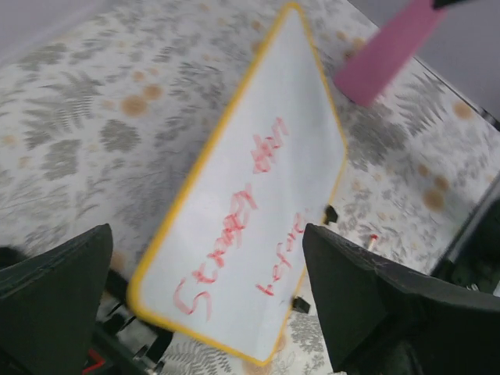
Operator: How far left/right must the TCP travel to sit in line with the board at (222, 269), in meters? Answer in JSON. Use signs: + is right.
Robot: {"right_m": 0.011}
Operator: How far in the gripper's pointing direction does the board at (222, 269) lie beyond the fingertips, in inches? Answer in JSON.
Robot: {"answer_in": 2.7}
